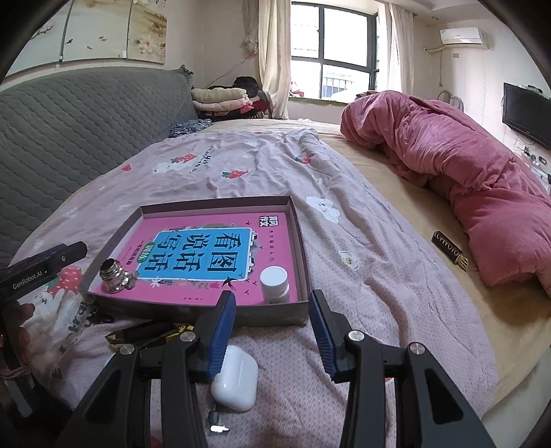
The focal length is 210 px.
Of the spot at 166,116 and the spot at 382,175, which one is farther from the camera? spot at 166,116
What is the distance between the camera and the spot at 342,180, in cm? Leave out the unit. 46.5
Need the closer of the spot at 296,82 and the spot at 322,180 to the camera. spot at 322,180
